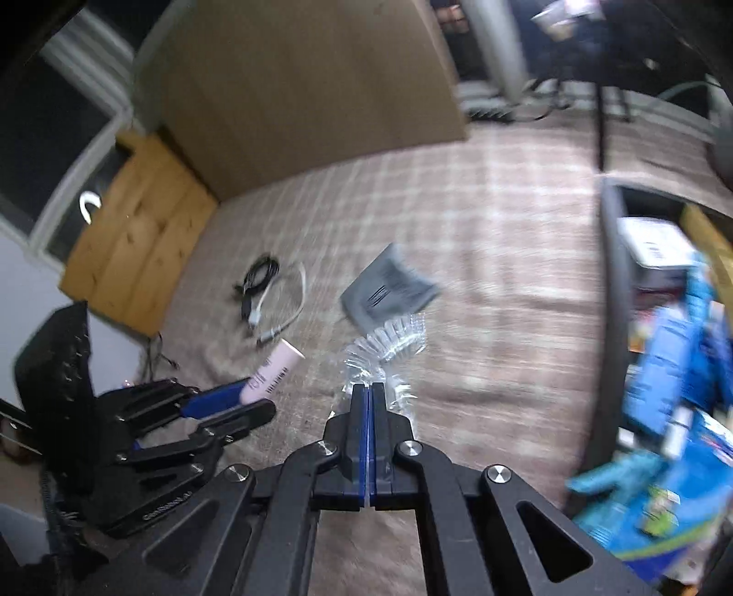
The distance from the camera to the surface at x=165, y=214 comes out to 488 millimeters.
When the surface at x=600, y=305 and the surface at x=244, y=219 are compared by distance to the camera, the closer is the surface at x=600, y=305.
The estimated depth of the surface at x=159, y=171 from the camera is 456 millimeters.
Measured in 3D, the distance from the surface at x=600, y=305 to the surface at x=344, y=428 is 213 millimeters.
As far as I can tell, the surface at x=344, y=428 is 91 millimeters from the camera.
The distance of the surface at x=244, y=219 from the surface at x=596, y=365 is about 563 millimeters.
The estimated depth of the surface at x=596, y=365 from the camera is 155 millimeters.
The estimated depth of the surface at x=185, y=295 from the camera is 481 millimeters.
